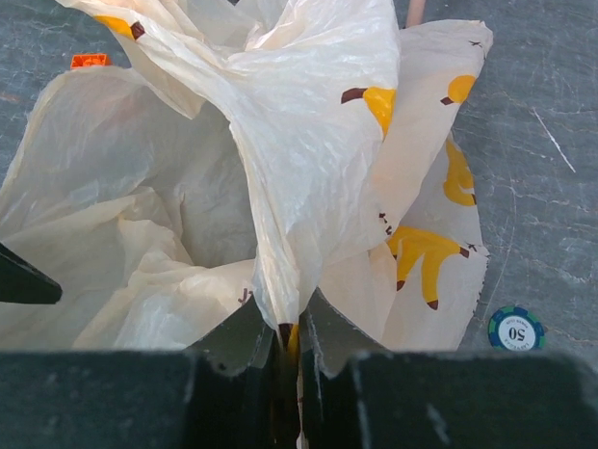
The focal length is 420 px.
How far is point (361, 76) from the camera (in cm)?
12.5
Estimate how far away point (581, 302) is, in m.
0.310
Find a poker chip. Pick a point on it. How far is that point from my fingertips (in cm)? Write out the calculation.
Where the fingertips would meet: at (288, 277), depth: about 14.9 cm
Poker chip: at (516, 329), depth: about 30.2 cm
Forward = object depth - fingertip depth = 30.2 - 14.9 = 15.3 cm
Right of the fingertips: about 16.5 cm
Down from the fingertips: about 5.5 cm
Straight-line distance = sqrt(forward^2 + right^2 + down^2) = sqrt(15.3^2 + 16.5^2 + 5.5^2) = 23.2 cm
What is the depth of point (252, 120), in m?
0.115
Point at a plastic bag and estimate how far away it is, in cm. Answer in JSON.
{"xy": [207, 189], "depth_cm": 33.6}
